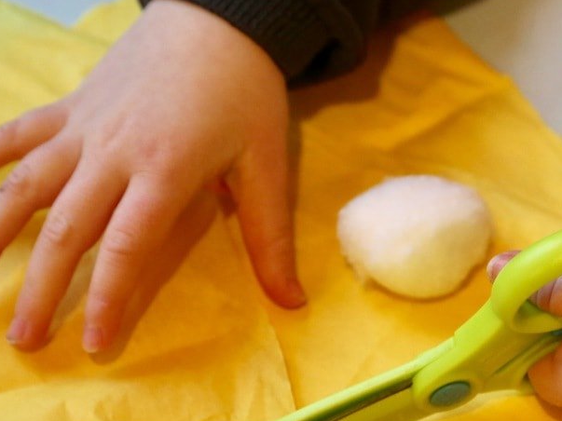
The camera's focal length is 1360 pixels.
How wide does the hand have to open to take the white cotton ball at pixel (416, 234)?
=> 43 mm.
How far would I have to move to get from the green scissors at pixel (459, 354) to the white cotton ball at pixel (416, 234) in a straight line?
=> 42 mm.
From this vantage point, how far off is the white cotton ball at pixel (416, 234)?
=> 375 mm.
